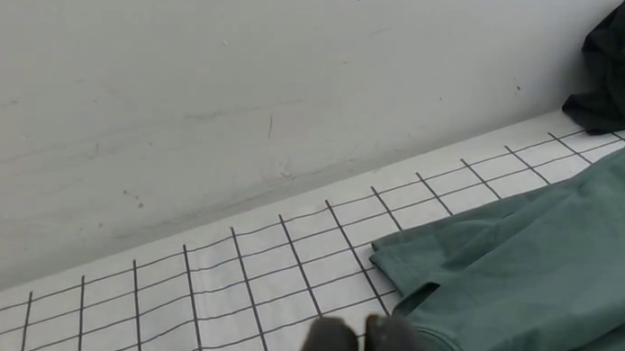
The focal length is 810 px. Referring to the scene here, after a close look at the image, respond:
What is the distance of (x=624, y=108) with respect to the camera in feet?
2.576

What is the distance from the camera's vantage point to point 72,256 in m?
0.809

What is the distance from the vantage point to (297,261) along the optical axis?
28.72 inches

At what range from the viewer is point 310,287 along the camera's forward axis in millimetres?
688

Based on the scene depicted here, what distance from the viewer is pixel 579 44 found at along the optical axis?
0.855m

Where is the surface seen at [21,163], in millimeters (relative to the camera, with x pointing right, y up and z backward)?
(-265, 11, -756)

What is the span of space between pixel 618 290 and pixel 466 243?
0.174 metres

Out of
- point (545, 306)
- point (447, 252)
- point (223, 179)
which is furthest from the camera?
point (223, 179)

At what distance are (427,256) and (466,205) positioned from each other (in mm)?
99

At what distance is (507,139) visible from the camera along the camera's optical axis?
853mm

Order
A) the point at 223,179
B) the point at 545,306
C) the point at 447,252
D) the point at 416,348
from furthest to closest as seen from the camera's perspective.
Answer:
1. the point at 223,179
2. the point at 447,252
3. the point at 545,306
4. the point at 416,348

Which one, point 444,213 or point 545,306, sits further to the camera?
point 444,213

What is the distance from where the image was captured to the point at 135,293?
2.414ft

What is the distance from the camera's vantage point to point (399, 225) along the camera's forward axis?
745 mm

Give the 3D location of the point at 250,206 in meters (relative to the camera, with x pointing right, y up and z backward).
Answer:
(-0.063, -0.032, -0.837)

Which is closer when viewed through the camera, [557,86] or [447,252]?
[447,252]

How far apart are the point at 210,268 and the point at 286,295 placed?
9.7 cm

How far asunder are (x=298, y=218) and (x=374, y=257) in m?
0.134

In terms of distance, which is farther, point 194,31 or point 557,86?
point 557,86

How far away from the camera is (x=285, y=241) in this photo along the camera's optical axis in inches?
30.02

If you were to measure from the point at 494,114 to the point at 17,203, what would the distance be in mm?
488

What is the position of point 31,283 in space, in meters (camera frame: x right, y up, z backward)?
(-0.268, -0.104, -0.791)

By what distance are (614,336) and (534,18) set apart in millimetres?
419
